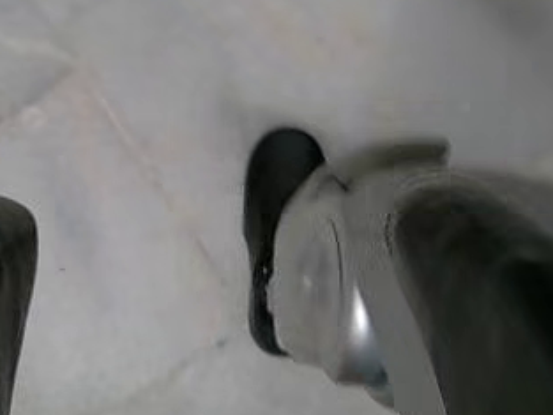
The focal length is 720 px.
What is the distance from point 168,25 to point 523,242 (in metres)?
0.540

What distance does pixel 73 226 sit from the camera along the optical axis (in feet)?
1.986

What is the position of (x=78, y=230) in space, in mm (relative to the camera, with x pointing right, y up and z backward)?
(-170, -20, -606)

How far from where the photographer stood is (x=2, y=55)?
1.905 feet

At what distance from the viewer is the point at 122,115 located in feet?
1.956

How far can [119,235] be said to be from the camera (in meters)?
0.610

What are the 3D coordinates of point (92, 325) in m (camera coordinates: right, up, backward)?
(-0.160, -0.104, -0.618)

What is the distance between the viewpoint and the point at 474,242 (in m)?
0.088

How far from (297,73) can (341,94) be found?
4.1 centimetres

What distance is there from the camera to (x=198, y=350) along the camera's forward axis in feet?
2.059

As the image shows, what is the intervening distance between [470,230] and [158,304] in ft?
1.803

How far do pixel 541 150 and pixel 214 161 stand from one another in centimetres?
27.0

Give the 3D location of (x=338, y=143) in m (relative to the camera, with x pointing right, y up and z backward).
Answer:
(0.051, 0.053, -0.613)

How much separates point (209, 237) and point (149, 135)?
10.1 cm

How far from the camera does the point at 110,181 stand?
1.977ft

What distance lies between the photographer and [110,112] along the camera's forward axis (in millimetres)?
595

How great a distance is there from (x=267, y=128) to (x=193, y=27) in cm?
10.4

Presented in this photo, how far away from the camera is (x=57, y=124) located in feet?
1.944
